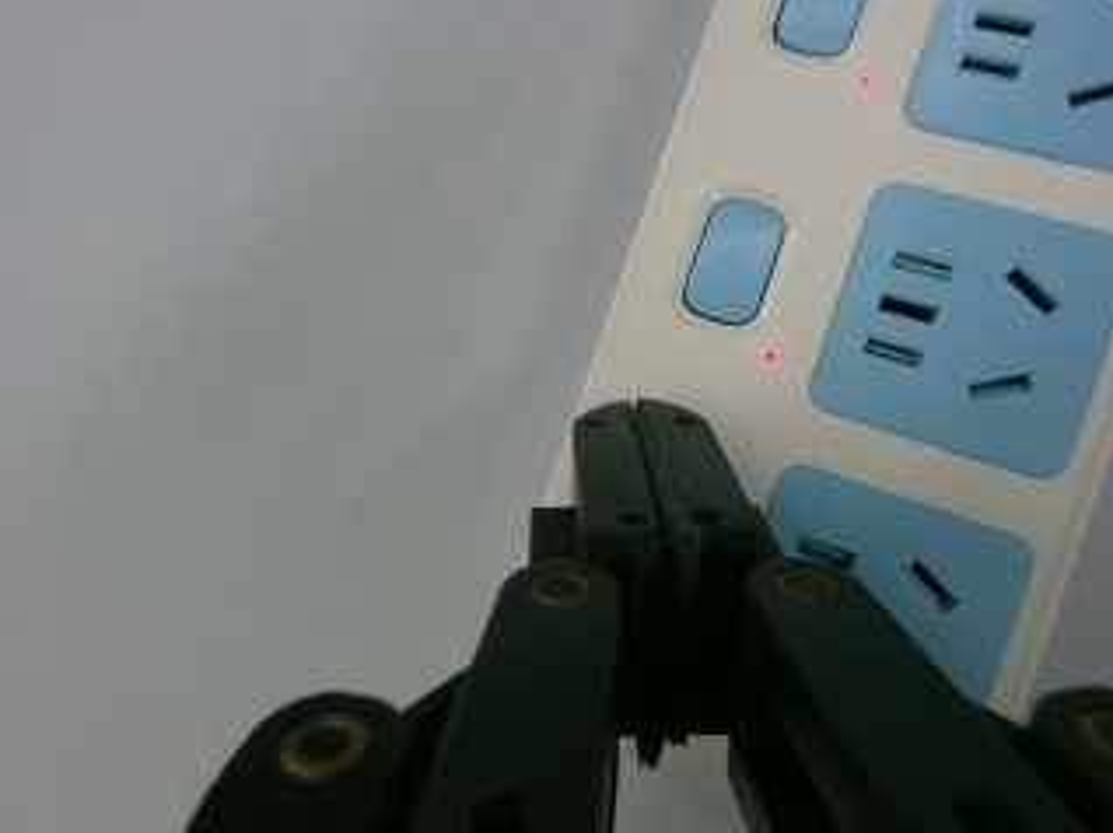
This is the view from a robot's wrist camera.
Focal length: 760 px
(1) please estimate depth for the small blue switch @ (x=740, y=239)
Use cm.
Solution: Roughly 11.2 centimetres
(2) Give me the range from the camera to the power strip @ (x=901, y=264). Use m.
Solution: Roughly 0.108 metres
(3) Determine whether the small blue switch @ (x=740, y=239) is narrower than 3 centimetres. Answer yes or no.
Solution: Yes
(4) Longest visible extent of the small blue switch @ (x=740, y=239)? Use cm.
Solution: Roughly 1.8 centimetres
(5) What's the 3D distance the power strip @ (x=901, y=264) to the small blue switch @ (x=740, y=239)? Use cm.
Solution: Roughly 2.3 centimetres
